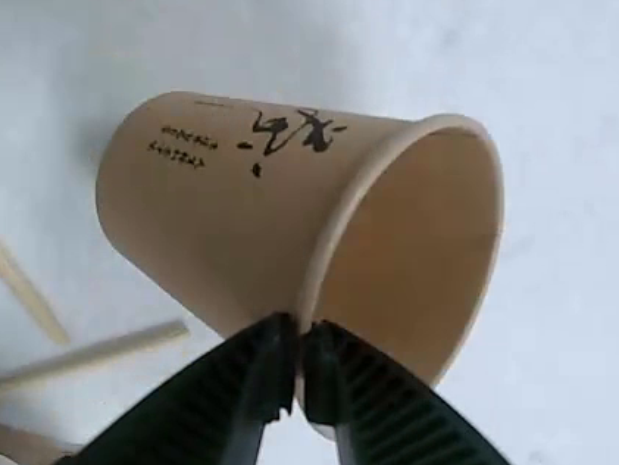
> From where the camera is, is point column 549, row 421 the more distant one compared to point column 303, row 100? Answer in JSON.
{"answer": true}
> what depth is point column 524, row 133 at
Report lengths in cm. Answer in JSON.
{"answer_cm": 23.2}
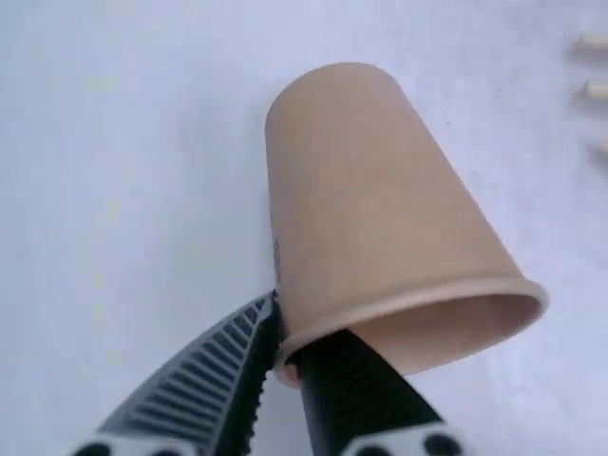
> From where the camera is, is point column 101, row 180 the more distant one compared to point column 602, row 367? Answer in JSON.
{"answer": true}
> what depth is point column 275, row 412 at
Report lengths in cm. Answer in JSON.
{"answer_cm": 21.5}
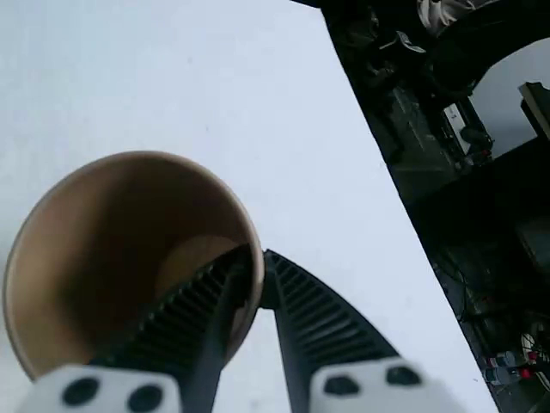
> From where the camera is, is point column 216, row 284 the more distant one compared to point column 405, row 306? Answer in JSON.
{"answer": false}
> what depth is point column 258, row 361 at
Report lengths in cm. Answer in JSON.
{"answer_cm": 28.8}
